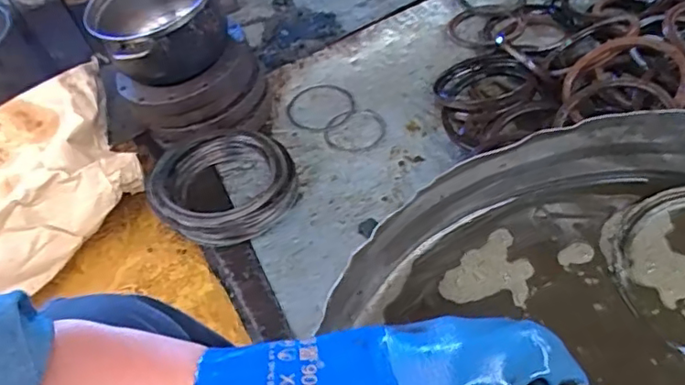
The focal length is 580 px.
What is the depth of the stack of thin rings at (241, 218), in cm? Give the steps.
Edges: (145, 187), (297, 187)
Physical size ~ 24.6 cm
Size in pixels = 297 - 145 = 152 px
Depth = focal length * physical size / size in pixels = 580 * 24.6 / 152 = 93.9 cm
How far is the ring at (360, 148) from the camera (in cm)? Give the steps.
Edges: (322, 132), (386, 132)
Physical size ~ 11.6 cm
Size in pixels = 386 - 322 = 64 px
Depth = focal length * physical size / size in pixels = 580 * 11.6 / 64 = 105.1 cm
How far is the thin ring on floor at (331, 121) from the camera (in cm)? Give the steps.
Edges: (285, 107), (356, 107)
Physical size ~ 13.4 cm
Size in pixels = 356 - 285 = 71 px
Depth = focal length * physical size / size in pixels = 580 * 13.4 / 71 = 109.5 cm
